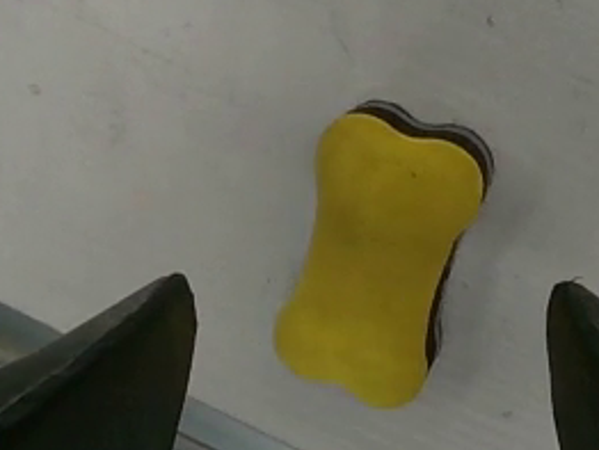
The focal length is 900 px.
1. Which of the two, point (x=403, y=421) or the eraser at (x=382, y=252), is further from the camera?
point (x=403, y=421)
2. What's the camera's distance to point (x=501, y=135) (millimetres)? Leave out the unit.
213
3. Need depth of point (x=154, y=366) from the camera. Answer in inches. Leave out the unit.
5.3
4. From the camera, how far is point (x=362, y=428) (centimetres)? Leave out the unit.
25.4
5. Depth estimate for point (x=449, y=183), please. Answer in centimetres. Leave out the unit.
20.3
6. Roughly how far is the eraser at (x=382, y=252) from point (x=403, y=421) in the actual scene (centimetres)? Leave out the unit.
6.0
